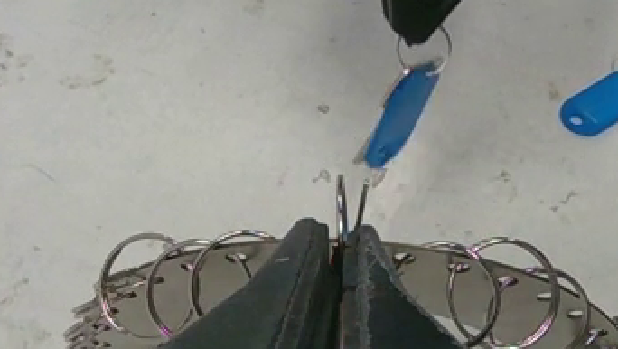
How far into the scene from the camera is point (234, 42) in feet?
1.261

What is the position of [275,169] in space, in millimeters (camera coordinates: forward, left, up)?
(340, 14, 3)

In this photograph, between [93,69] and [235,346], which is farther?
[93,69]

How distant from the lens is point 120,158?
0.346 meters

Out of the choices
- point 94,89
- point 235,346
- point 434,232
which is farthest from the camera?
point 94,89

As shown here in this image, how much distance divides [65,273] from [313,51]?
0.153 metres

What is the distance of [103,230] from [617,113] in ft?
0.757

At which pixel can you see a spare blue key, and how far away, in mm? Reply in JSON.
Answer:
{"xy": [608, 102], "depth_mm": 351}

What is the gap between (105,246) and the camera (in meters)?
0.321

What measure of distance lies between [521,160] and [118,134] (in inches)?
7.05

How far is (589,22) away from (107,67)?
24.0 centimetres

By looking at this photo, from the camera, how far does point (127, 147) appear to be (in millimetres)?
349

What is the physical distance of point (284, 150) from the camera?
0.346 meters

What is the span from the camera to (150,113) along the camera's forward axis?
0.360m

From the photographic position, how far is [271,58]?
378mm

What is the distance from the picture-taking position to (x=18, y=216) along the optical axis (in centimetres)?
33.0

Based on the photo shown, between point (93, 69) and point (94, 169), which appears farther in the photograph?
point (93, 69)

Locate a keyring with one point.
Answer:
(508, 293)

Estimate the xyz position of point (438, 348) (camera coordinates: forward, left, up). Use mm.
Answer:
(85, -14, -19)
